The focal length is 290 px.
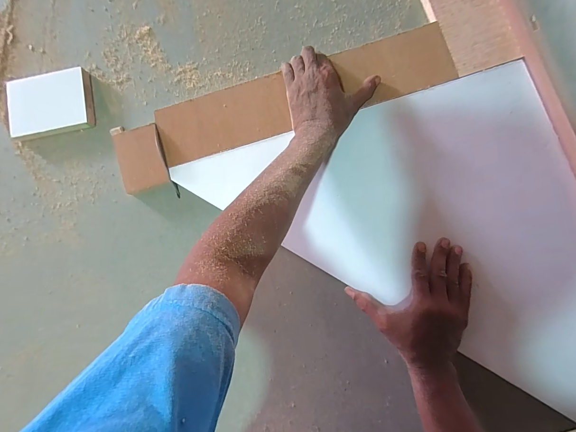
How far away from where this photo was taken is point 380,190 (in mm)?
435

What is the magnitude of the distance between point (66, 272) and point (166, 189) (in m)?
0.21

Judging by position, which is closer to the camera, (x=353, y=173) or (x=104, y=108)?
(x=353, y=173)

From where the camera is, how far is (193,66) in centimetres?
50.5

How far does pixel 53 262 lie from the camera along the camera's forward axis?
18.70 inches

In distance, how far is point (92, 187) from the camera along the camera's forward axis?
1.593ft

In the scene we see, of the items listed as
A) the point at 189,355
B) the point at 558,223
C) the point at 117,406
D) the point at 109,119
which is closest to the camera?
the point at 117,406

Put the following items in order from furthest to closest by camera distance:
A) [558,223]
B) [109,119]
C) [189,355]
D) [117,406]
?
[109,119] > [558,223] > [189,355] > [117,406]

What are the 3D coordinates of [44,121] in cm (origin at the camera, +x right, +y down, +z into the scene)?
(-42.2, -16.3, 50.0)

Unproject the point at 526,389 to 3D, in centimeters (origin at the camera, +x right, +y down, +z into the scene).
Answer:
(33.0, 24.0, 39.9)

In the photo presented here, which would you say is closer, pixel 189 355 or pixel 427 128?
pixel 189 355

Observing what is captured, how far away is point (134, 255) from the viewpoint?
467 mm

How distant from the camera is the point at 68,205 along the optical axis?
1.590 ft

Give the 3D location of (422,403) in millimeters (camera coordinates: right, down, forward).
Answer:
(169, 235, 361)

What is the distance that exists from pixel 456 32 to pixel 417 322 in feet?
1.49

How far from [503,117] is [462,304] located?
286mm

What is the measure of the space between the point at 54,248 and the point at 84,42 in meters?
0.37

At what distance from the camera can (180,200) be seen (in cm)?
47.2

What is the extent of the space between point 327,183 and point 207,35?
0.34 m

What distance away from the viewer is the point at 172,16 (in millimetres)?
522

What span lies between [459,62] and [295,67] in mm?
264

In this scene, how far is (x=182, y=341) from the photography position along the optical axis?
17.2cm

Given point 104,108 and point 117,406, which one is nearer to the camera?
point 117,406
